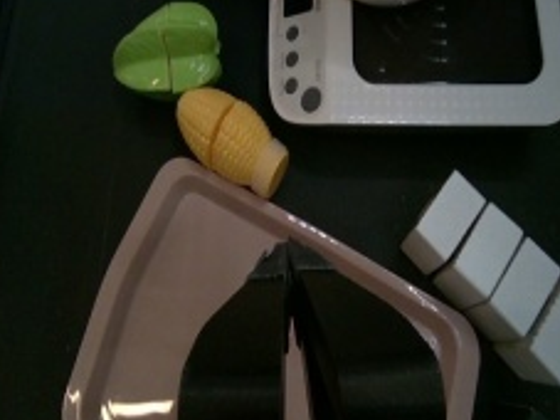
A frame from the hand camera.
How long is it, the corn located at 225,134 in mm? Just the number.
Answer: 77
Let me know the depth of the white box located at 452,213. Report lengths in mm. Just the number.
Answer: 210
Give an estimate of the distance between the plate located at 196,238 and the white box located at 452,213. Report lengths in mm. Just the number.
Answer: 156
Give me the range from the camera to the plate located at 196,238. Report lengths in mm. Just the number.
Answer: 258
